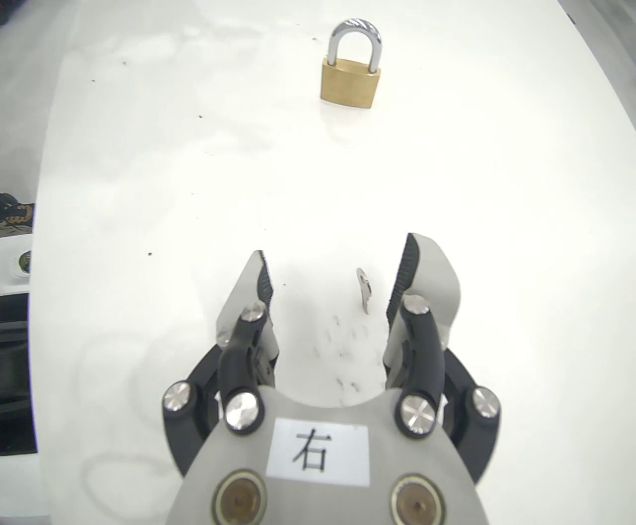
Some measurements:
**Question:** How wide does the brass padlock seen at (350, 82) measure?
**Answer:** 3.9 cm

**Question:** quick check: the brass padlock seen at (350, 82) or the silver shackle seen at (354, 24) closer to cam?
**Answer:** The silver shackle

